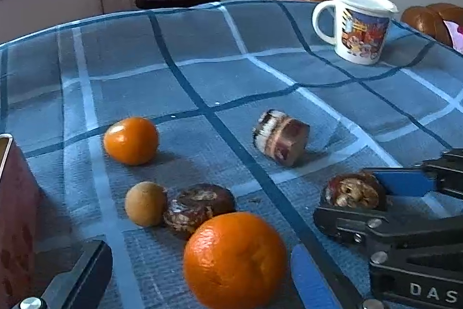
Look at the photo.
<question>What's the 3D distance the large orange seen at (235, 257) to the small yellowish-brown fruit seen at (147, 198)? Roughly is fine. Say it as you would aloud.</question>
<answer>seven centimetres</answer>
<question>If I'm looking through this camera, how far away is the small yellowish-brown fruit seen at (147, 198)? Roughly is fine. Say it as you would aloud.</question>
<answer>sixteen centimetres</answer>
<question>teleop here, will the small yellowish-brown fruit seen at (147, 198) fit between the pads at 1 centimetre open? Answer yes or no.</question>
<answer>no</answer>
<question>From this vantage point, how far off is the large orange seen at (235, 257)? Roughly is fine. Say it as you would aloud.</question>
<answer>eleven centimetres</answer>
